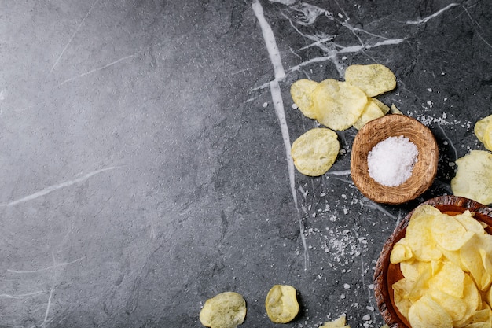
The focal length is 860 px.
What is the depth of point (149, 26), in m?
0.99
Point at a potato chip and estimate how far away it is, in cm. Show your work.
Position in the image: (371, 79)
Opposite edges: (345, 73), (395, 83)
Size in pixels = sqrt((395 - 345)^2 + (83 - 73)^2) = 51 px
Real size: about 5.7 cm
Distance from the camera = focal length * real size / size in pixels = 860 * 5.7 / 51 = 96.1 cm
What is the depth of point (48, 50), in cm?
100.8
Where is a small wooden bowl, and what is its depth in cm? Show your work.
Position in the image: (419, 168)
Opposite edges: (369, 198), (418, 121)
Size in pixels = sqrt((418 - 369)^2 + (198 - 121)^2) = 91 px
Real size: about 9.6 cm
Distance from the camera = focal length * real size / size in pixels = 860 * 9.6 / 91 = 90.7 cm
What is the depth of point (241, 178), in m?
0.96
